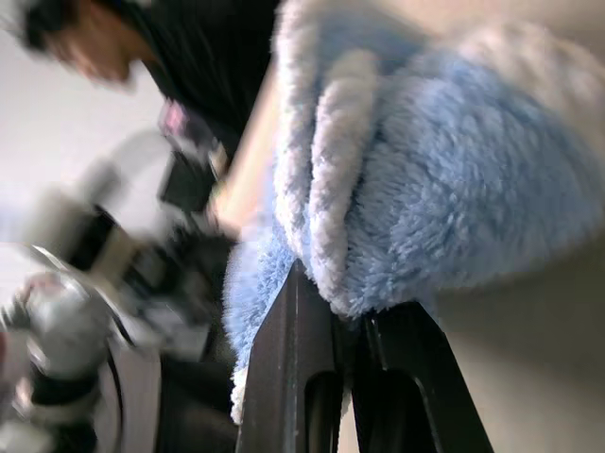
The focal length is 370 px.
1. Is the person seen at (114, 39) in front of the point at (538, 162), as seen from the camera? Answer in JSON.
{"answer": false}
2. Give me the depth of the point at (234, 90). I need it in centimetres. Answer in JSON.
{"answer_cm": 89.3}
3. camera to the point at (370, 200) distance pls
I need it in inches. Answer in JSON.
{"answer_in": 2.5}
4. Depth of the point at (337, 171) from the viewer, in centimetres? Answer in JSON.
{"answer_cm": 6.1}
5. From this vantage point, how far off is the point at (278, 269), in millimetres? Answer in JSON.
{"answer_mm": 82}
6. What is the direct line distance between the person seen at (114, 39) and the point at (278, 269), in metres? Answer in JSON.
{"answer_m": 0.990}
